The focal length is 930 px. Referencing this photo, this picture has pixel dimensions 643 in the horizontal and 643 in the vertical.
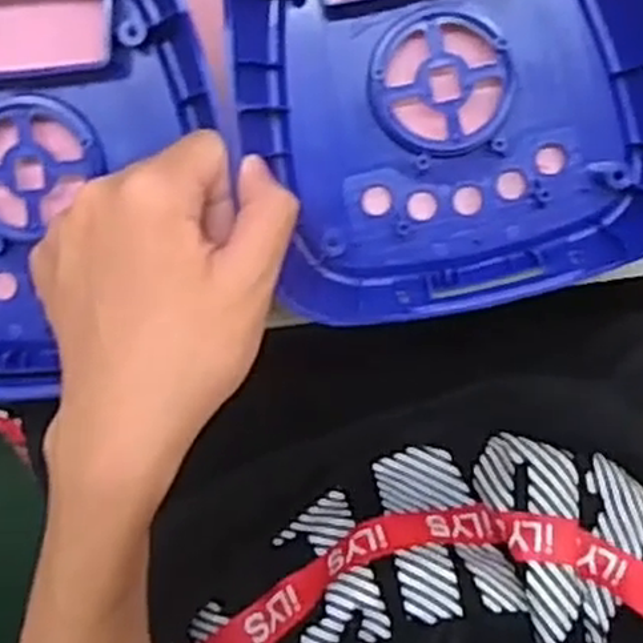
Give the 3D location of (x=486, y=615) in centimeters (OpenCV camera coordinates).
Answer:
(7.9, 14.0, 45.8)

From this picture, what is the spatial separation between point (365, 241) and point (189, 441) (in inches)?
4.27

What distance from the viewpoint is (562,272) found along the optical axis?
355 mm

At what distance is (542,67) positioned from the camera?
36.0 cm

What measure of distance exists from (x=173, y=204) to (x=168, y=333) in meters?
0.043

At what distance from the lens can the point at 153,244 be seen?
0.303 metres

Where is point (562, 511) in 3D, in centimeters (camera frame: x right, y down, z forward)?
(11.9, 9.3, 46.8)

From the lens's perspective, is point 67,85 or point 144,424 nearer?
point 144,424

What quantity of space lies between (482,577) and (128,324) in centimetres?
25.3

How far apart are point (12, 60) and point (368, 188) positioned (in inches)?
5.98

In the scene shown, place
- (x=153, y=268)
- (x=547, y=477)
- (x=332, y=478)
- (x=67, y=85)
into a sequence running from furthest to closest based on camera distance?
(x=332, y=478)
(x=547, y=477)
(x=67, y=85)
(x=153, y=268)

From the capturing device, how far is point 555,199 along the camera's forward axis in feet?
1.209

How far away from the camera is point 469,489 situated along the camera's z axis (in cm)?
50.7

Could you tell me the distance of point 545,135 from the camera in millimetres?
365

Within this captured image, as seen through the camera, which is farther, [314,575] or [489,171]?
[314,575]

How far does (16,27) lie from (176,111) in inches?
2.87

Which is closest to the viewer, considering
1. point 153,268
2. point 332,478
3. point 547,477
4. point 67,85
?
point 153,268

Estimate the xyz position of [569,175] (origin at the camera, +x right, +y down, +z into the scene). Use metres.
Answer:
(0.098, -0.058, 0.367)

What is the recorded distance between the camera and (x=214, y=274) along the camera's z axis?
0.312 metres

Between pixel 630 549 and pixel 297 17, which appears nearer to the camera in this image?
pixel 297 17

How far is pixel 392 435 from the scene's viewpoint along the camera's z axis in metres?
0.525

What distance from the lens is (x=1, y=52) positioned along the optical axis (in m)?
0.365

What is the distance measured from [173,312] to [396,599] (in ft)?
0.755
